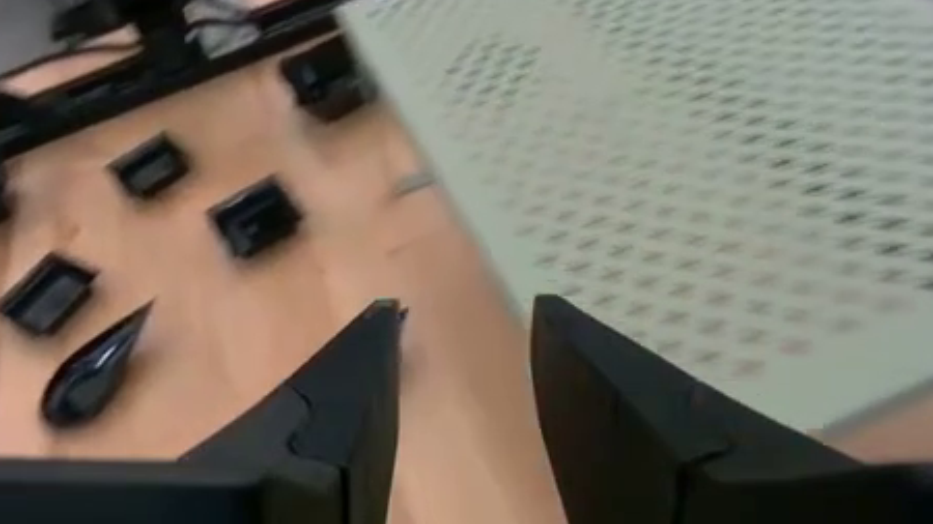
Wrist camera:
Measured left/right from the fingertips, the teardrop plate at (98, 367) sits 199 millimeters left.
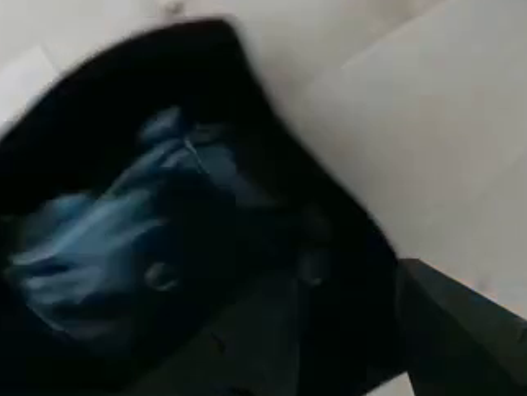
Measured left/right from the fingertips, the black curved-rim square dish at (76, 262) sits 65 millimeters left.
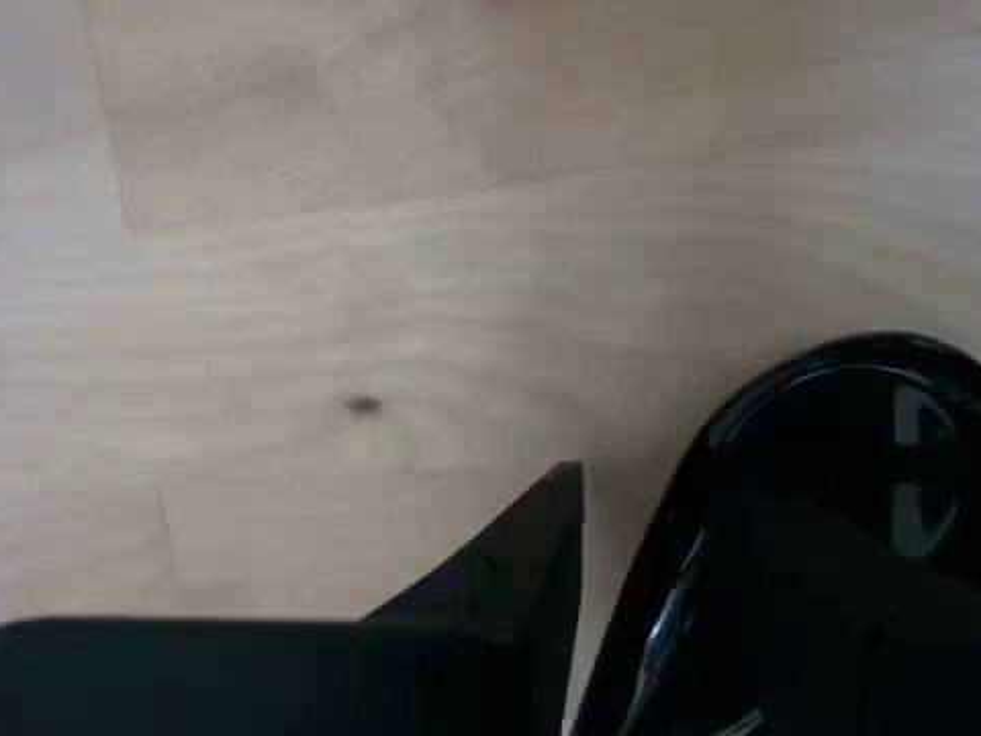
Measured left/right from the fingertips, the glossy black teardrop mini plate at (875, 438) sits 35 millimeters right.
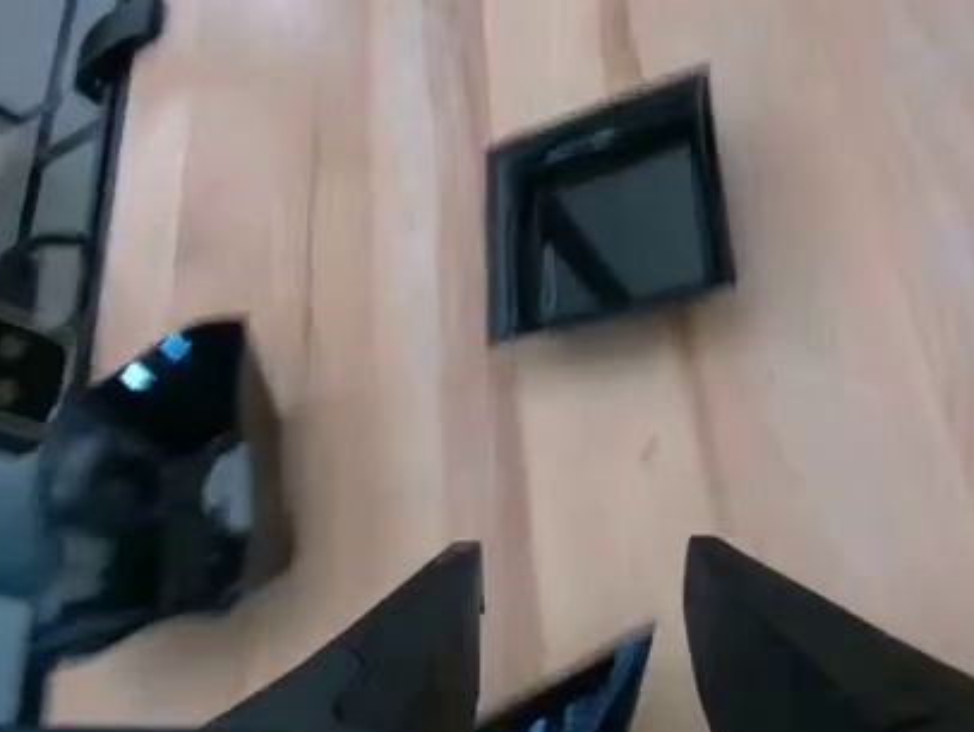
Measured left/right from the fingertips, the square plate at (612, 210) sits 18 millimeters right.
